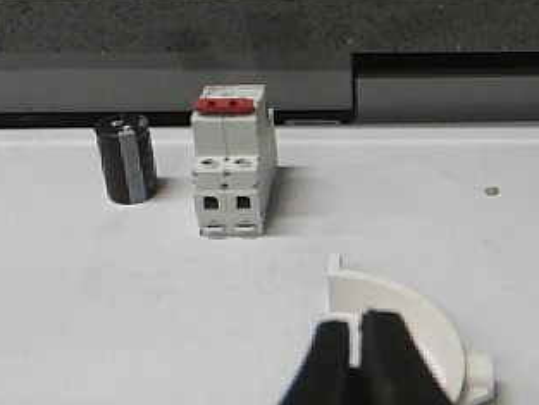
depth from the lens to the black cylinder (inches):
19
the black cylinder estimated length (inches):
2
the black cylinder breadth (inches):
1
